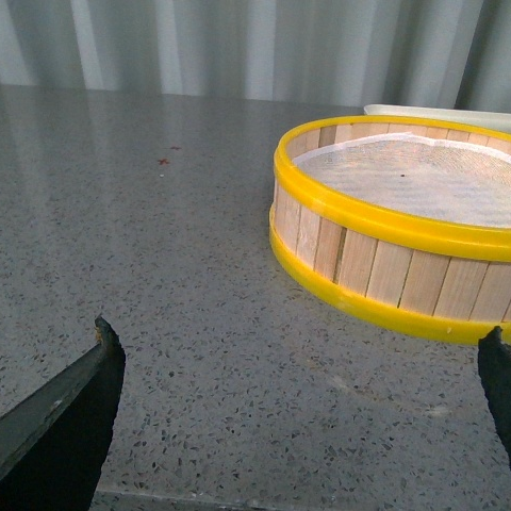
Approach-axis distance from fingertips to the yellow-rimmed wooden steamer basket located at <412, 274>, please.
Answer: 0.099 m
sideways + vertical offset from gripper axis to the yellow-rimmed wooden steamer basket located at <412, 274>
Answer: 0.065 m right, 0.043 m down
